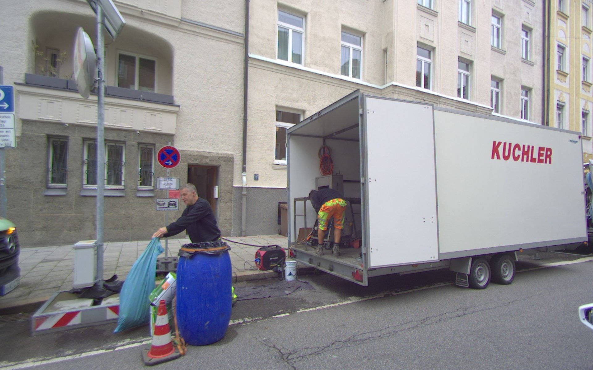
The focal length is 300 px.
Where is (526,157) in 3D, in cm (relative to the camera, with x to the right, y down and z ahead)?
(439, -55, 585)

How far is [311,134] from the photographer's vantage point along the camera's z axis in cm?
662

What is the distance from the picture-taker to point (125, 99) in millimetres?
8487

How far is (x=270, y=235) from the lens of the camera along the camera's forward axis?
9.96 m

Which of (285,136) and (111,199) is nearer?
(285,136)

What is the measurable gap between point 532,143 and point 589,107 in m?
24.3

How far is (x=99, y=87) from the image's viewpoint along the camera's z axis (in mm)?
4383

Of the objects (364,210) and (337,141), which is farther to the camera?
(337,141)

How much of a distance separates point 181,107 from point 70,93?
279cm

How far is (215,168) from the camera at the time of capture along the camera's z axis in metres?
10.4

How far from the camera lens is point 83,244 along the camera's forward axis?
25.9ft

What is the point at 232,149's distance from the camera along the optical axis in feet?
33.1

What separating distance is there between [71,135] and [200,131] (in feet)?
10.8

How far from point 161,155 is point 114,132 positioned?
151 inches

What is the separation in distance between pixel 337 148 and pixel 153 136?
552cm

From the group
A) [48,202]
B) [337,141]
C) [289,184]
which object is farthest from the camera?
[48,202]

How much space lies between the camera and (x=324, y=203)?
194 inches

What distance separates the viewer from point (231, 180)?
10055 mm

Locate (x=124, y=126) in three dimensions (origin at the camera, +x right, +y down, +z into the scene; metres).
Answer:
(-4.88, -1.63, 8.51)

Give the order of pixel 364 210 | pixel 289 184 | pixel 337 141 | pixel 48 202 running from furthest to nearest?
pixel 48 202, pixel 337 141, pixel 289 184, pixel 364 210

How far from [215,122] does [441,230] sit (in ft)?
24.8

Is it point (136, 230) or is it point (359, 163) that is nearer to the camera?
point (359, 163)

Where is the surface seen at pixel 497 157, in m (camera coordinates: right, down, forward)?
(3.59, -0.51, 5.48)
